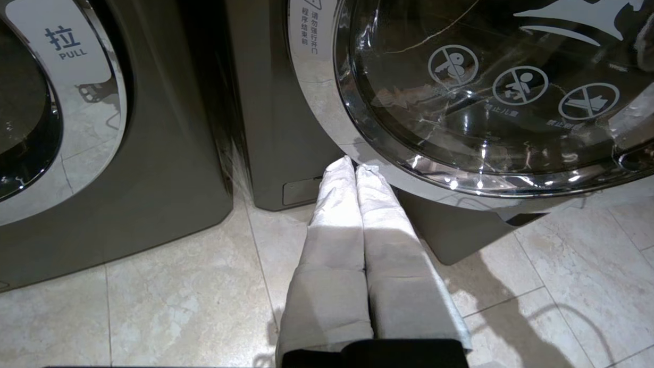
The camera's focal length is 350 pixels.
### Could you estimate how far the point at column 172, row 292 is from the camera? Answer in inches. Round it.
30 in

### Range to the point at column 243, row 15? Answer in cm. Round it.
40 cm

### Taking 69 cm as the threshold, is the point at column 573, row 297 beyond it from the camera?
yes

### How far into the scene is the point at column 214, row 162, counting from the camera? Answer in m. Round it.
0.64 m

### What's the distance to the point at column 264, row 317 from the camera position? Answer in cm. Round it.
76 cm

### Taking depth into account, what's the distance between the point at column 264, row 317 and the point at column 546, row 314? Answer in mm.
676 mm

